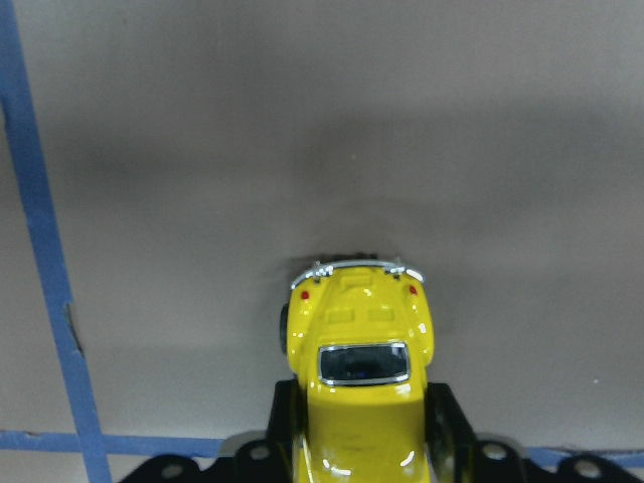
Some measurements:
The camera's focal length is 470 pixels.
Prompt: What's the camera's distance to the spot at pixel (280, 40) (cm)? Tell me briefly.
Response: The depth of the spot at pixel (280, 40) is 13 cm.

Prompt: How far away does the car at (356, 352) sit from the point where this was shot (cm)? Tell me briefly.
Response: The distance between the lens and the car at (356, 352) is 13 cm.

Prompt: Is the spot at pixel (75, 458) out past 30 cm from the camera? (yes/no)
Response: no

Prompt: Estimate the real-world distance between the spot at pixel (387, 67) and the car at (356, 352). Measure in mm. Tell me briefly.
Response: The Euclidean distance from the spot at pixel (387, 67) to the car at (356, 352) measures 81 mm.

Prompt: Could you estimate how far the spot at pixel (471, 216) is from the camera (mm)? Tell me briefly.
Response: Along the camera's viewing axis, the spot at pixel (471, 216) is 147 mm out.

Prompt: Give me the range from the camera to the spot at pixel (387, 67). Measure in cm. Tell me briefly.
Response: The spot at pixel (387, 67) sits 13 cm from the camera.

